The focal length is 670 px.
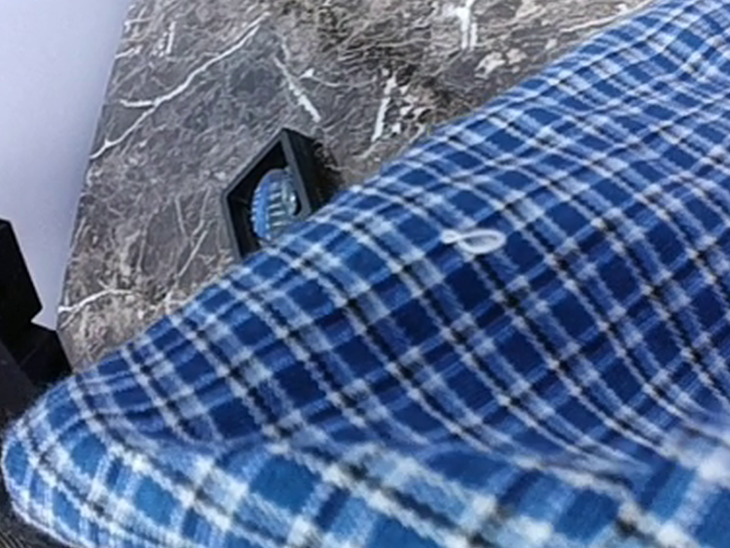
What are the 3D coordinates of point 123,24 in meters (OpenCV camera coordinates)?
(-0.297, -0.301, 0.735)

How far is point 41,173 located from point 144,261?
24.4 centimetres

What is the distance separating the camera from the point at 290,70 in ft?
1.422

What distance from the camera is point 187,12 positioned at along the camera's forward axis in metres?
0.575

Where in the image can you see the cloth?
[569, 370]

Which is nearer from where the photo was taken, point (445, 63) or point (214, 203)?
point (445, 63)

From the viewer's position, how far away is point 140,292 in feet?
1.678

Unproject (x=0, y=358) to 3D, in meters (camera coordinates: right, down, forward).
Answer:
(-0.054, 0.013, 0.088)

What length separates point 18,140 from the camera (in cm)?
64.0

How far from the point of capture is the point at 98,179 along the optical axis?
62.4 cm

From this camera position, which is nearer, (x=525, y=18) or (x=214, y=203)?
(x=525, y=18)

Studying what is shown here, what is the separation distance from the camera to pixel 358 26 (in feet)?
1.300

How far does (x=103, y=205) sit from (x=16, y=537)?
0.572 metres

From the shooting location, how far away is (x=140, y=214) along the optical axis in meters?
0.541

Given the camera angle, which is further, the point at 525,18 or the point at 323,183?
the point at 323,183

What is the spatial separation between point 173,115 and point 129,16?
237 millimetres

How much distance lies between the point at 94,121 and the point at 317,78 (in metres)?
0.411

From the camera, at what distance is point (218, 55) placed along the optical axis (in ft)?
1.671
